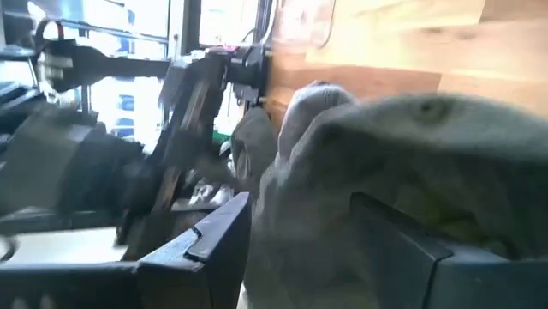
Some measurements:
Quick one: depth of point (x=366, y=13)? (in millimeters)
366
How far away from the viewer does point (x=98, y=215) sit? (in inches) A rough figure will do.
7
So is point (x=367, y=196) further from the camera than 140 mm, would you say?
no
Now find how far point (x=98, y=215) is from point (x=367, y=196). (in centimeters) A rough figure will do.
18
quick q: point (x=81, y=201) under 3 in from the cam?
no
